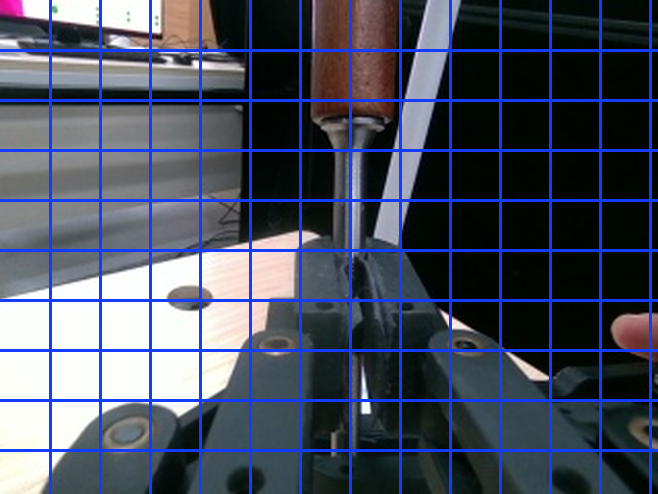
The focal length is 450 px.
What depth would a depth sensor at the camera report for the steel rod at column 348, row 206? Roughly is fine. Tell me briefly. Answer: Approximately 0.11 metres.
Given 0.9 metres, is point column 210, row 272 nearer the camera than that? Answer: Yes
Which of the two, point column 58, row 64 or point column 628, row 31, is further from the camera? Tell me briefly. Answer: Point column 58, row 64 is deeper.
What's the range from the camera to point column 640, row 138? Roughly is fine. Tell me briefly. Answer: That's 0.81 metres.
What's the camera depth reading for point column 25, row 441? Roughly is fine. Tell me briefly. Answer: That's 0.30 metres.
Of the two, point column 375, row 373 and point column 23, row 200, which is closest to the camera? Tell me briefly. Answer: The closer one is point column 375, row 373.
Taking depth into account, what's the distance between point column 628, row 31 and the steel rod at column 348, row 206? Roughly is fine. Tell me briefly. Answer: Estimated: 0.94 metres.
